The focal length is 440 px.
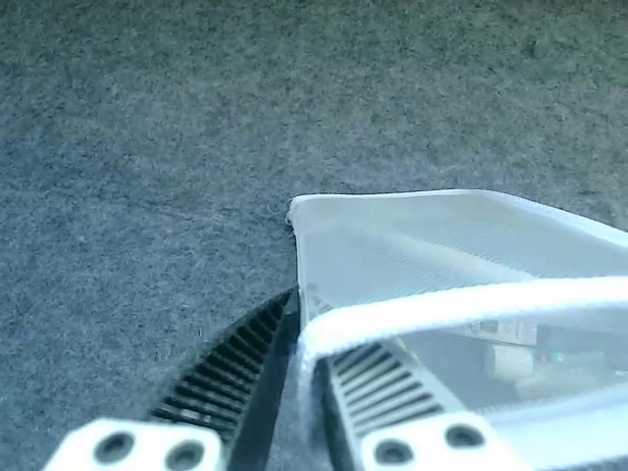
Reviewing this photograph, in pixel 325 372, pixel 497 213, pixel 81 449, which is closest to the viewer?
pixel 81 449

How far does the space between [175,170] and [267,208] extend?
6.9 centimetres

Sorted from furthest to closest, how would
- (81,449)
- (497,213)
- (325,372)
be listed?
(497,213)
(325,372)
(81,449)

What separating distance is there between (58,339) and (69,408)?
0.04 metres

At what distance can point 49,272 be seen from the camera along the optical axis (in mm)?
286

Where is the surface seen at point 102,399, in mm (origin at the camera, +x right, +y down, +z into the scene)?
(-127, 101, 267)

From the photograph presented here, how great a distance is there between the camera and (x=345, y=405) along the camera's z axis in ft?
0.28

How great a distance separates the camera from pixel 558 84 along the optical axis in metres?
0.33

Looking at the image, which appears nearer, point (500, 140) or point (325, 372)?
point (325, 372)

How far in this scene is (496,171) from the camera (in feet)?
1.02

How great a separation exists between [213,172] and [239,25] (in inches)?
4.69

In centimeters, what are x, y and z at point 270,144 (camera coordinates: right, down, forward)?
(-3.1, -6.1, 31.2)

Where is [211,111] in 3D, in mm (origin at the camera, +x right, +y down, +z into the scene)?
(-74, -86, 318)

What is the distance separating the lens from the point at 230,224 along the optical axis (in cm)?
29.7

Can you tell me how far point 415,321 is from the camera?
103mm

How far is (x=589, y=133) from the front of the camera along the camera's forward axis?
0.32 metres

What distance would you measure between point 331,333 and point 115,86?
11.57 inches

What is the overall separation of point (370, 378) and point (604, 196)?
0.29 m

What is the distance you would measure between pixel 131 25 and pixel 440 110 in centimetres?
23.8

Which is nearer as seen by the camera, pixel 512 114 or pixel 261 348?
pixel 261 348

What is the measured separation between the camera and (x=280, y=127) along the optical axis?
1.036 feet

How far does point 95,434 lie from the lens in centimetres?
7.4

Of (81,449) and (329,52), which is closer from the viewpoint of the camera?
(81,449)
